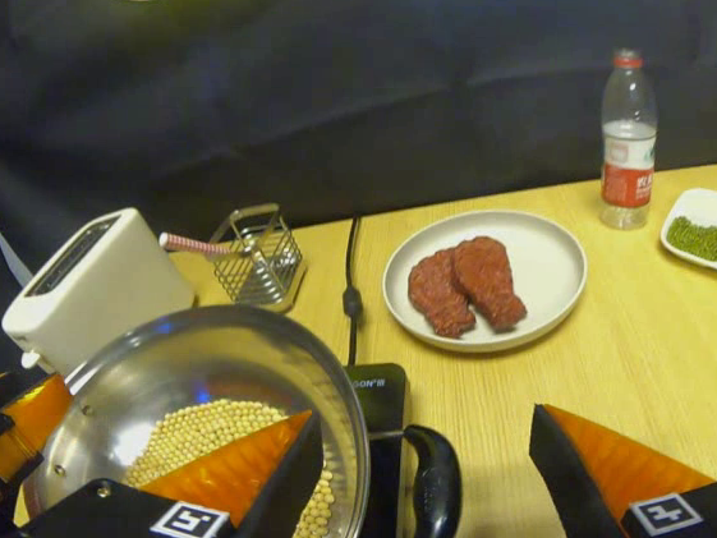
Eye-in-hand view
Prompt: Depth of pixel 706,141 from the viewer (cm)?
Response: about 40 cm

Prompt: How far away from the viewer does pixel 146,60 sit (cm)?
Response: about 45 cm

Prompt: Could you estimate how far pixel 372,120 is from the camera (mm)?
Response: about 488 mm

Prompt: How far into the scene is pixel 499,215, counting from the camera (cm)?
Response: about 44 cm

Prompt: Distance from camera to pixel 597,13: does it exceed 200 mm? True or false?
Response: true

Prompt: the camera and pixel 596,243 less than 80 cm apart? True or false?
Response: true

